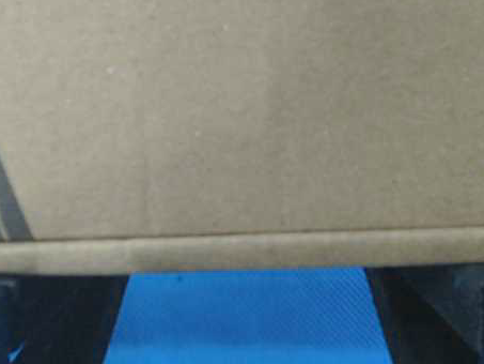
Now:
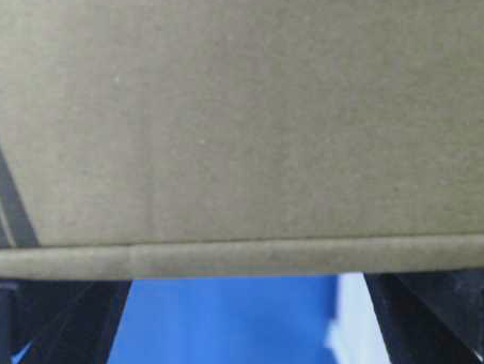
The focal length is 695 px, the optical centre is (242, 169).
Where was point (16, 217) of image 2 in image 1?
moved
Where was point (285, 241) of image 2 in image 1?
moved
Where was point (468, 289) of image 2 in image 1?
on the gripper
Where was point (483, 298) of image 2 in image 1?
on the gripper
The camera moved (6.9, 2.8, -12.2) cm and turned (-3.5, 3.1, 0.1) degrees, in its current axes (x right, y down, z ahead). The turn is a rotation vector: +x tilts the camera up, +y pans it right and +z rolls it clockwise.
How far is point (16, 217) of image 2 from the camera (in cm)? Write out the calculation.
In image 1: it moved, so can't triangulate
Depth ≈ 9.2 cm
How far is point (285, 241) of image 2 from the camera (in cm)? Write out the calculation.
In image 1: it moved, so can't triangulate
Depth ≈ 9.3 cm
